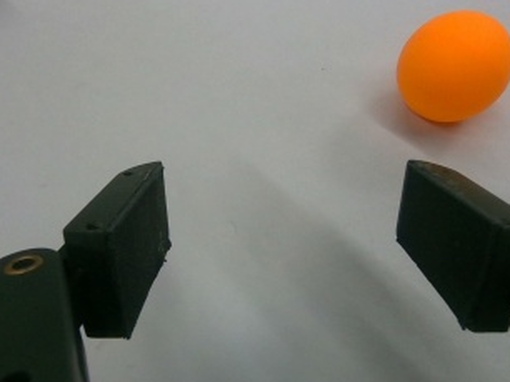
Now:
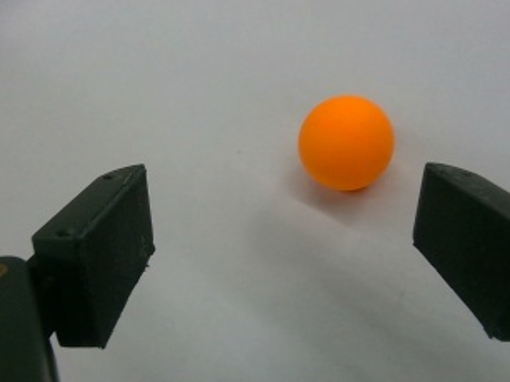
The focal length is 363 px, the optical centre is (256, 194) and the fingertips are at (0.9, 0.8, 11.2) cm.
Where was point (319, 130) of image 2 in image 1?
[422, 54]
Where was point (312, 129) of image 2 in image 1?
[415, 51]
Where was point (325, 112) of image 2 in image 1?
[435, 32]
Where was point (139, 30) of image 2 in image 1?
out of view
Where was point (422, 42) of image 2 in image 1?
out of view
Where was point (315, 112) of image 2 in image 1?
[424, 31]
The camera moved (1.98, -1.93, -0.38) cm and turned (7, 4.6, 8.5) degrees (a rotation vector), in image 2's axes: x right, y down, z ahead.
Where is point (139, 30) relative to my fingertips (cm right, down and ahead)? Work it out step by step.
In image 1: out of view, so can't triangulate
Depth by eye: about 26.3 cm
Right of the camera: about -8.6 cm
Down from the camera: about -12.0 cm
Offset = (right, down, depth) - fingertips = (-8.6, -12.0, 26.3) - (0.9, 0.8, 11.2) = (-9.5, -12.8, 15.1) cm
Between the fingers? no
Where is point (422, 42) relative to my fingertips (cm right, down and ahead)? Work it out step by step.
In image 1: out of view, so can't triangulate
Depth by eye: about 21.0 cm
Right of the camera = (x - centre x) * depth / focal length = (422 - 256) * 21.0 / 363 = 9.6 cm
Down from the camera = (y - centre y) * depth / focal length = (42 - 194) * 21.0 / 363 = -8.8 cm
Offset = (right, down, depth) - fingertips = (9.6, -8.8, 21.0) - (0.9, 0.8, 11.2) = (8.7, -9.6, 9.8) cm
Between the fingers? no
